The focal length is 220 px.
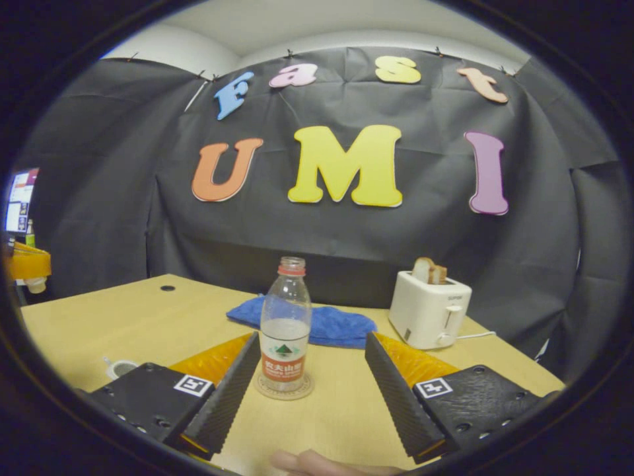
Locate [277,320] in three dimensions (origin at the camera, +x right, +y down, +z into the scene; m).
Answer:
(-0.046, 0.108, 0.227)

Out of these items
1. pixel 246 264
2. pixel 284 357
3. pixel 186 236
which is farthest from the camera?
pixel 186 236

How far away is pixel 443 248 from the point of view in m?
0.54

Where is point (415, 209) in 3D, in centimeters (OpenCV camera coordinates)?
(27.9, -9.2, 55.5)

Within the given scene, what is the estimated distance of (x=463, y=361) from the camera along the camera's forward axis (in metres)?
0.28

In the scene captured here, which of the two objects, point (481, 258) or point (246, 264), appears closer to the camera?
point (481, 258)

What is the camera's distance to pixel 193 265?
79.2cm

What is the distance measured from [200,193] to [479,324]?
3.812ft

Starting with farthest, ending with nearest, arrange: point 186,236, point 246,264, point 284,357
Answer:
point 186,236
point 246,264
point 284,357

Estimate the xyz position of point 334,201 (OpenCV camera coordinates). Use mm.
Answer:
(53, -124, 632)

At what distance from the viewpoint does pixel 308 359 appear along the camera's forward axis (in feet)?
1.12

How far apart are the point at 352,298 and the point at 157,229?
1.00 m

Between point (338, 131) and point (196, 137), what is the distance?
2.540ft

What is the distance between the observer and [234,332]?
1.312 feet

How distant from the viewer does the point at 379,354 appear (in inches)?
4.23

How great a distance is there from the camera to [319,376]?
0.943 ft

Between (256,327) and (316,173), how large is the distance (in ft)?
1.75

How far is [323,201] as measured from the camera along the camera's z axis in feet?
2.11

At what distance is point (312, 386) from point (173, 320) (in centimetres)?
36.0

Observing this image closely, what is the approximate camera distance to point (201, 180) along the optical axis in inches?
31.93

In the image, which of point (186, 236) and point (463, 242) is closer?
point (463, 242)

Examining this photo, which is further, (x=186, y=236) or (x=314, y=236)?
(x=186, y=236)

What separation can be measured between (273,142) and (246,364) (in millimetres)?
813
